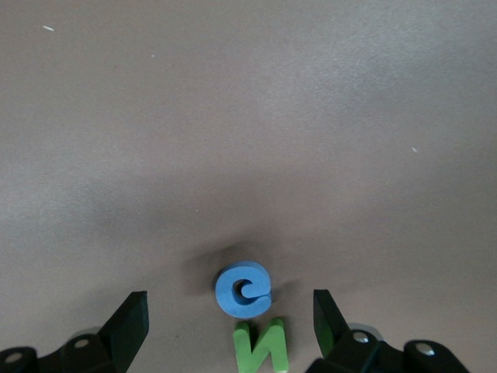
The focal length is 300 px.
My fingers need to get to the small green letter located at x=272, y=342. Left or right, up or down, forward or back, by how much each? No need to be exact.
Right: 2 cm, down: 3 cm, forward: 0 cm.
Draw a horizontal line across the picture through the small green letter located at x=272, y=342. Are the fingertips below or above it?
Above.
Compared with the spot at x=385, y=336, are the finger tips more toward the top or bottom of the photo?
Top.
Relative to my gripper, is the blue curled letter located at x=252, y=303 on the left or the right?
Right.
